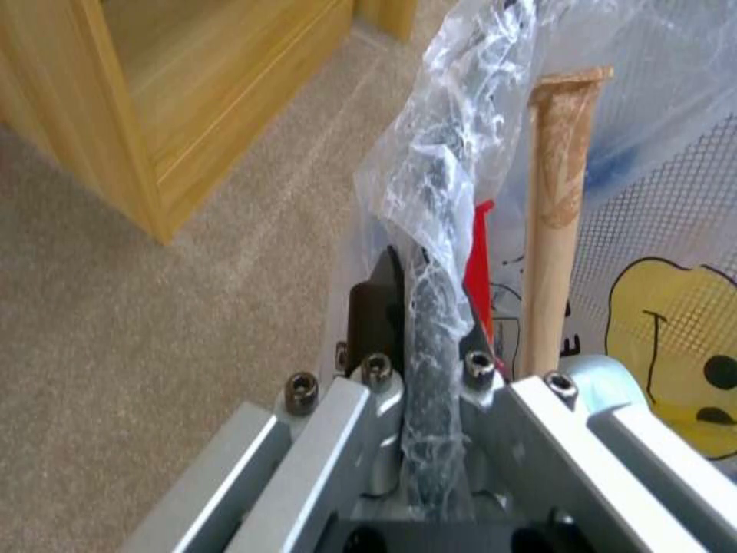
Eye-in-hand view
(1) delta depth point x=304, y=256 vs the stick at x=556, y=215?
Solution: Roughly 44.9 centimeters.
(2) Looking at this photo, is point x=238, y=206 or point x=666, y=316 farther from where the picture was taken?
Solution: Point x=238, y=206.
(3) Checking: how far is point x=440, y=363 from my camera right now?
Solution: Roughly 9.7 centimeters.
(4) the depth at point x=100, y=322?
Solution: Roughly 49.0 centimeters.
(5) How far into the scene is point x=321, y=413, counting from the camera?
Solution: Roughly 8.4 centimeters.
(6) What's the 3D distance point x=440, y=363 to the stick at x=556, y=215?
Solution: Roughly 8.1 centimeters.
